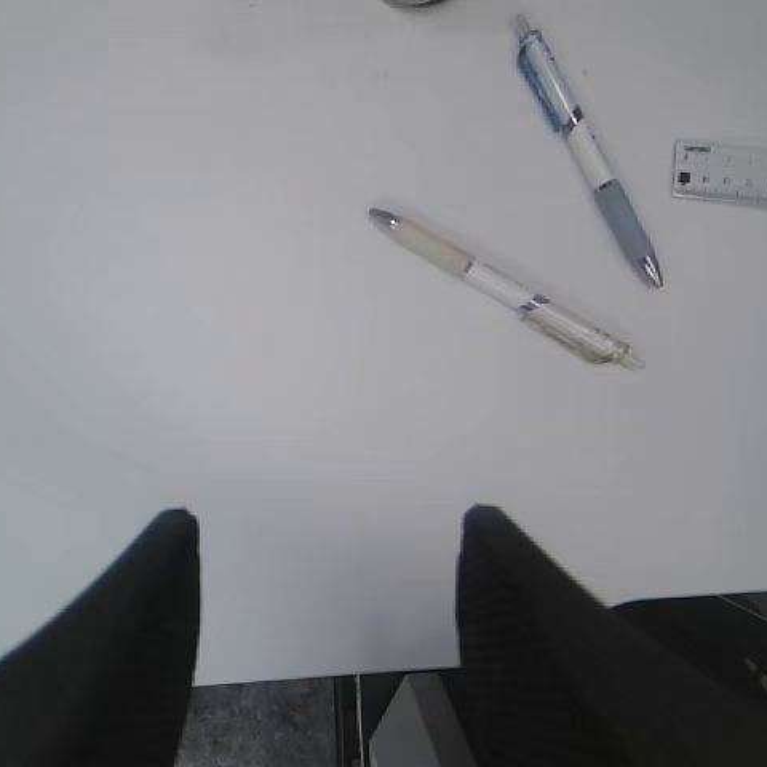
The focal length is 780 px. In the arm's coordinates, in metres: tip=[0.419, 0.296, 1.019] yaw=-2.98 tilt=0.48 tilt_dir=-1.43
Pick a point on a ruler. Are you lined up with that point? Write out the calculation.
Ruler: pixel (758, 176)
Spot straight below the gripper: (314, 482)
Error right in the image ≈ 0.214 m
Error up in the image ≈ 0.151 m
Image right, in the arm's axes = (cos(yaw), sin(yaw)) = (cos(-2.98), sin(-2.98)) = (-0.987, -0.161)
Image up, in the arm's axes = (-sin(yaw), cos(yaw)) = (0.161, -0.987)
Move = error right × image right + error up × image up = 0.214 × (-0.987, -0.161) + 0.151 × (0.161, -0.987) = (-0.187, -0.183) m
Goal = tip + move = (0.419, 0.296) + (-0.187, -0.183) = (0.232, 0.113) m
Distance to move = √((-0.187)² + (-0.183)²) = 0.262 m
Lined up (within 0.02 m)? 0.262 ≥ 0.02, so no
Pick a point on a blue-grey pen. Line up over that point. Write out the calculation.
Blue-grey pen: pixel (539, 64)
Spot straight below the gripper: (314, 482)
Error right in the image ≈ 0.106 m
Error up in the image ≈ 0.202 m
Image right, in the arm's axes = (cos(yaw), sin(yaw)) = (cos(-2.98), sin(-2.98)) = (-0.987, -0.161)
Image up, in the arm's axes = (-sin(yaw), cos(yaw)) = (0.161, -0.987)
Move = error right × image right + error up × image up = 0.106 × (-0.987, -0.161) + 0.202 × (0.161, -0.987) = (-0.072, -0.216) m
Goal = tip + move = (0.419, 0.296) + (-0.072, -0.216) = (0.347, 0.080) m
Distance to move = √((-0.072)² + (-0.216)²) = 0.228 m
Already lined up (within 0.02 m)? 0.228 ≥ 0.02, so no
